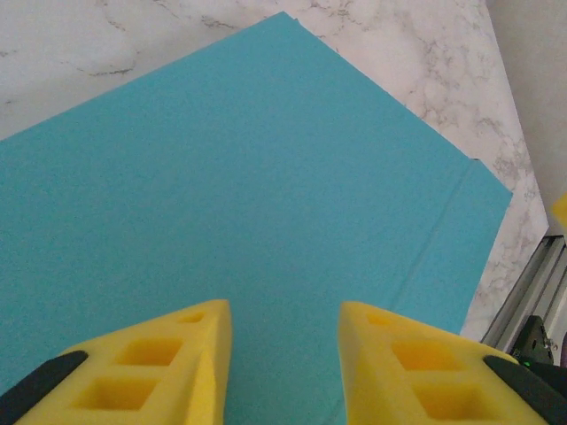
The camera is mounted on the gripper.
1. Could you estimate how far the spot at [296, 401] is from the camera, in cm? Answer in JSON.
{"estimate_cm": 9.9}
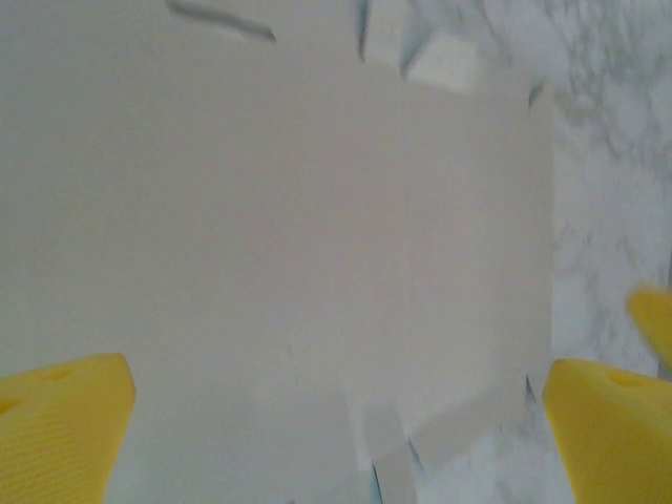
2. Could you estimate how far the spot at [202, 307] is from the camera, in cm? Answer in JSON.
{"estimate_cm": 14.8}
